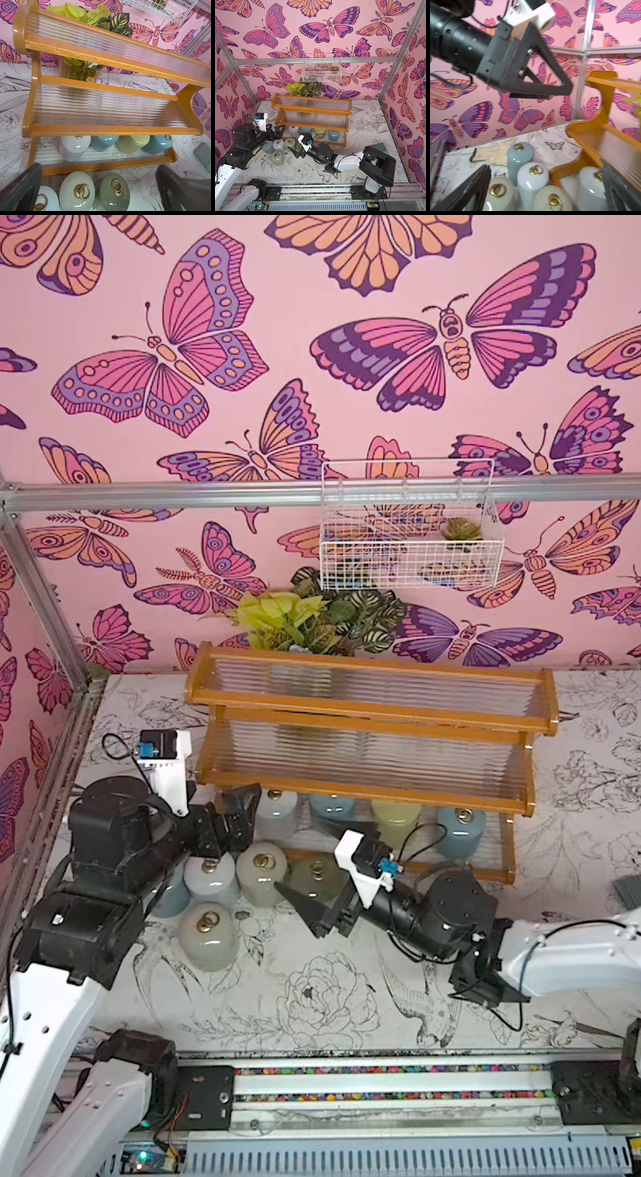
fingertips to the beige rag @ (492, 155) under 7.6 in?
no
